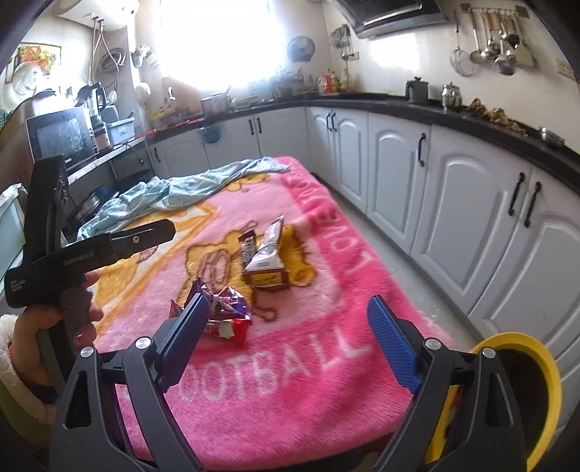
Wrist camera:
<question>Depth of the grey cabinets at (464, 218) from the viewer? Reply in plain English.</question>
<answer>Looks like 55.9 centimetres.</answer>
<question>does pixel (412, 87) sit closer to the lens than pixel (290, 101) does
Answer yes or no.</question>
<answer>yes</answer>
<question>Compare the depth of pixel (343, 158) and pixel (434, 240); which is closer to the camera? Reply in plain English.</question>
<answer>Going with pixel (434, 240).</answer>
<question>So how far away from us is pixel (164, 77) in this picture? Reply in plain English.</question>
<answer>Maybe 143.6 centimetres.</answer>
<question>How far does the camera sit from pixel (250, 392)? Reply in plain English.</question>
<answer>Maybe 17.8 centimetres.</answer>
<question>How far from the camera would you say pixel (226, 116) is? Reply in plain English.</question>
<answer>It's 144.9 centimetres away.</answer>
